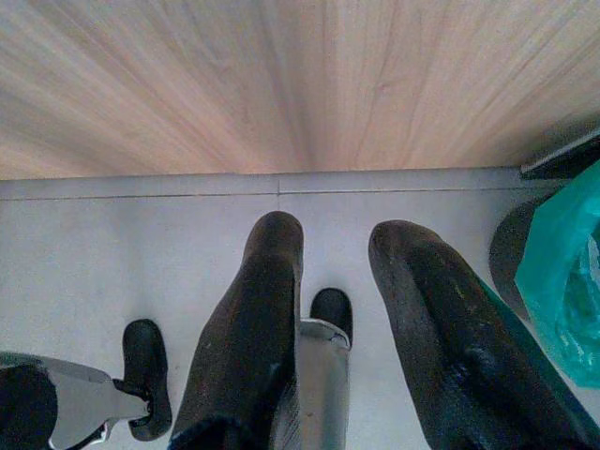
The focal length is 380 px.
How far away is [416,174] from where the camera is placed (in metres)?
0.635

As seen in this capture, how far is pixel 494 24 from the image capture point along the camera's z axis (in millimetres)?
236

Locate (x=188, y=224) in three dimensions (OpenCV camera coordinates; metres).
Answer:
(-0.197, 0.007, 0.661)

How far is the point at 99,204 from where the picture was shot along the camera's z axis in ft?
2.242

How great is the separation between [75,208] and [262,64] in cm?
56.8

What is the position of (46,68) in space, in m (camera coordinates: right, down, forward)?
(-0.200, -0.119, 0.293)

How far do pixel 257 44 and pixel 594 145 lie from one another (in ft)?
1.402

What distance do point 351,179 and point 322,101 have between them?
30.3cm

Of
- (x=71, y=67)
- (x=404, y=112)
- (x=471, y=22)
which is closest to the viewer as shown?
(x=471, y=22)

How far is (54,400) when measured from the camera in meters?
0.358

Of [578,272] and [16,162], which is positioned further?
[16,162]

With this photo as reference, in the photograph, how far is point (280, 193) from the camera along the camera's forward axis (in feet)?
2.141

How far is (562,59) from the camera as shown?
27.5cm

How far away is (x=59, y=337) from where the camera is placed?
669 mm

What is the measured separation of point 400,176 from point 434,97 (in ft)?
0.990

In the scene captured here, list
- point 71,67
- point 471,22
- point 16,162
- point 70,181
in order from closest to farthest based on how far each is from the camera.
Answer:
point 471,22
point 71,67
point 16,162
point 70,181

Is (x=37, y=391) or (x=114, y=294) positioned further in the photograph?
(x=114, y=294)

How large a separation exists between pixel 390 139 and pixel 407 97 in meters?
0.114

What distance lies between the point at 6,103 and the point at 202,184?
13.02 inches

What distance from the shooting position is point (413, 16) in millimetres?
229

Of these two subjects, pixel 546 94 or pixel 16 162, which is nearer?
pixel 546 94

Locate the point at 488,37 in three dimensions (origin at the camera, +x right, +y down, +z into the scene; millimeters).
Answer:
(125, -121, 249)

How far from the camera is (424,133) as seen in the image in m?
0.432
